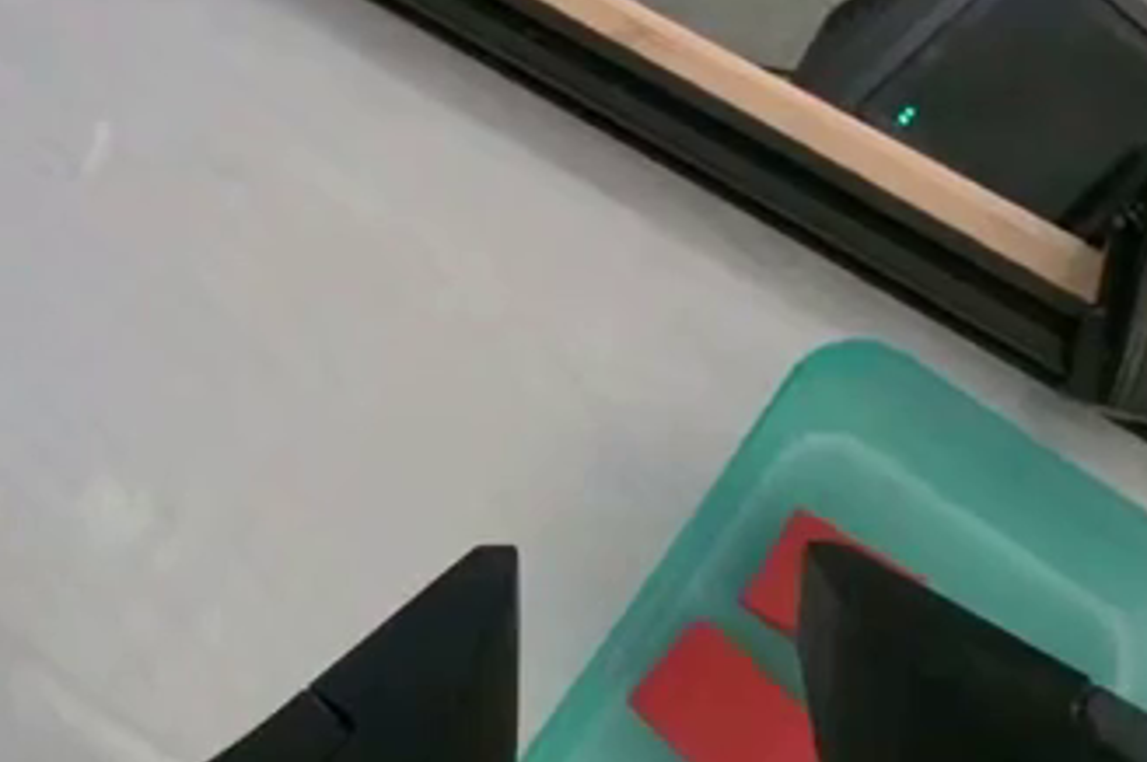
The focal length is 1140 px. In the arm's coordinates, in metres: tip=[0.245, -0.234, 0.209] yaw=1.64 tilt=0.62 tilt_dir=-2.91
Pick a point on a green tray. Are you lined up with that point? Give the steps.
Green tray: at (1043, 578)
Spot straight below the gripper: (704, 661)
Offset right in the picture ≈ 0.097 m
Offset up in the picture ≈ 0.023 m
Picture right, in the arm's axes = (cos(yaw), sin(yaw)) = (cos(1.64), sin(1.64)) = (-0.069, 0.998)
Picture up, in the arm's axes = (-sin(yaw), cos(yaw)) = (-0.998, -0.069)
Move = offset right * picture right + offset up * picture up = 0.097 * (-0.069, 0.998) + 0.023 * (-0.998, -0.069) = (-0.030, 0.095) m
Target = tip + move = (0.245, -0.234) + (-0.030, 0.095) = (0.215, -0.139) m
Length of the move = sqrt((-0.030)^2 + 0.095^2) = 0.100 m
Lined up (within 0.02 m)? 0.100 >= 0.02, so no
